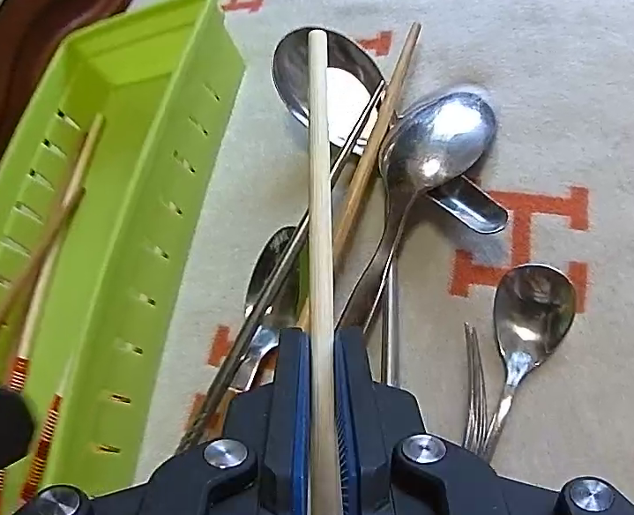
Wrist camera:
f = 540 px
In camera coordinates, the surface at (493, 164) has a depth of 191 mm.
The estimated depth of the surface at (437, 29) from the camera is 228 mm.
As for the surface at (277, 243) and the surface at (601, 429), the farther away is the surface at (277, 243).
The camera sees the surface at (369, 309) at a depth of 184 mm.
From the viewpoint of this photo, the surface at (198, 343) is 213 mm away.
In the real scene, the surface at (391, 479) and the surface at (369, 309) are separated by 105 mm, point to point.
